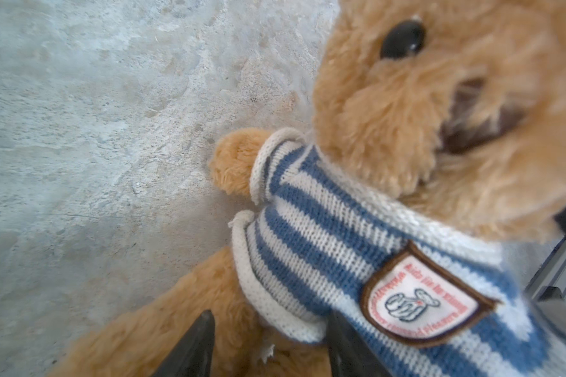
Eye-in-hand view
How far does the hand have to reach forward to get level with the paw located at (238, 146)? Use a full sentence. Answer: Looking down the gripper's axis, the fingertips are behind the paw located at (238, 146) by 7.5 cm.
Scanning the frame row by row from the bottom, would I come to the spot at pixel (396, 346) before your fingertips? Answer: Yes.
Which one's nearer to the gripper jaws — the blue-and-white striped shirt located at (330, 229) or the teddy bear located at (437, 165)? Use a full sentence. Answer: Between the blue-and-white striped shirt located at (330, 229) and the teddy bear located at (437, 165), my fingertips are closest to the blue-and-white striped shirt.
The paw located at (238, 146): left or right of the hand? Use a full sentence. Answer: Relative to my fingers, the paw located at (238, 146) is on my left.
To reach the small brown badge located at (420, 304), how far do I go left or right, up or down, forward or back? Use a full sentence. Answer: I can touch the small brown badge located at (420, 304) with my fingertips by moving 5.3 cm to the right, 2.3 cm up and 1.1 cm back.
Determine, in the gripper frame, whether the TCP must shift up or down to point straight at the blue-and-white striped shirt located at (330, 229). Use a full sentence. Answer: In gripper coordinates, the vertical direction toward the blue-and-white striped shirt located at (330, 229) is up.
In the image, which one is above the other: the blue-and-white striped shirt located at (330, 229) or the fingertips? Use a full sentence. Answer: The blue-and-white striped shirt located at (330, 229) appears above the fingertips in the image.
